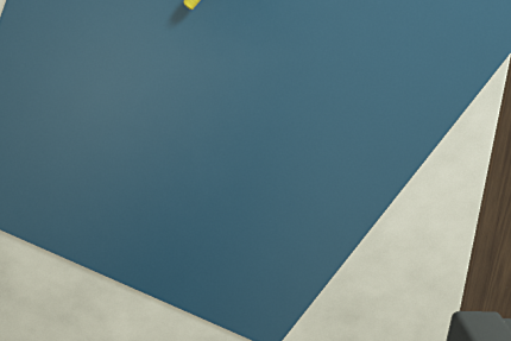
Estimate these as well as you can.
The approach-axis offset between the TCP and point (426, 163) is 24.1 centimetres.
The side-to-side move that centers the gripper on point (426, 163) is 14.3 centimetres right.
